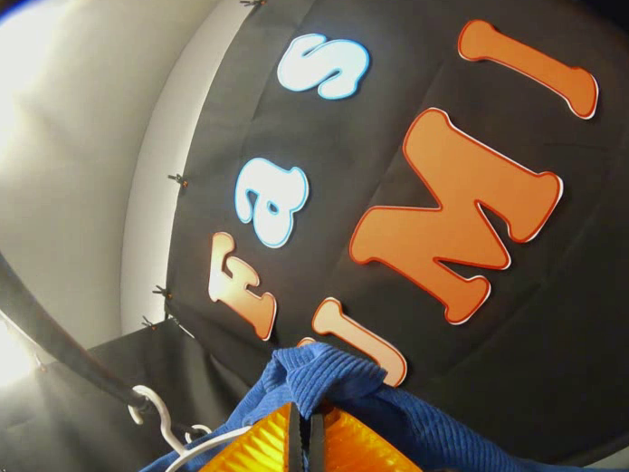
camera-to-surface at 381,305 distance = 608 mm
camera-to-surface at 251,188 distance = 791 mm
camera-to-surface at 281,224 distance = 739 mm
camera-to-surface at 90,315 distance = 1113 mm
